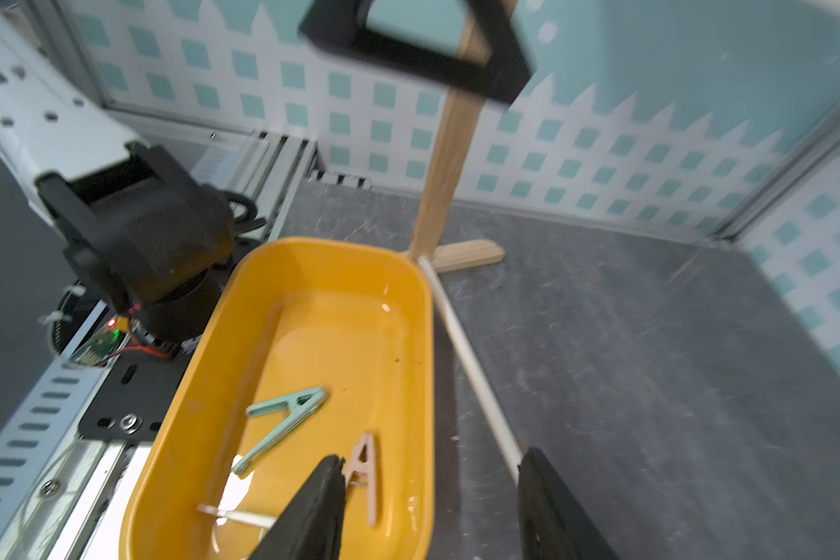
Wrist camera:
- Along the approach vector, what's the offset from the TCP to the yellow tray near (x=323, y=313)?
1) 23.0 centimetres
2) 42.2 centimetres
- 1
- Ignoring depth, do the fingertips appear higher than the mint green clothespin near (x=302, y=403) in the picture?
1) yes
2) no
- 2
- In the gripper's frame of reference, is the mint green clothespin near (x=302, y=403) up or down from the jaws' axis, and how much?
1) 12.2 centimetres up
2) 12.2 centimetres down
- 2
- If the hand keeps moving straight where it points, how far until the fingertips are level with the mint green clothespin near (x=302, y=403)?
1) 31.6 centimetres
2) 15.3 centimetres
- 2
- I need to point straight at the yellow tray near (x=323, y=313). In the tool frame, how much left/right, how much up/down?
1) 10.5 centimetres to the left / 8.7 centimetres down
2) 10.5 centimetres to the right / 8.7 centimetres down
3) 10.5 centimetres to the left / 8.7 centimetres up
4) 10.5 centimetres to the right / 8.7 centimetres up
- 1
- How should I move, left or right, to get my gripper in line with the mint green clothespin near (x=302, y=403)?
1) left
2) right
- 1
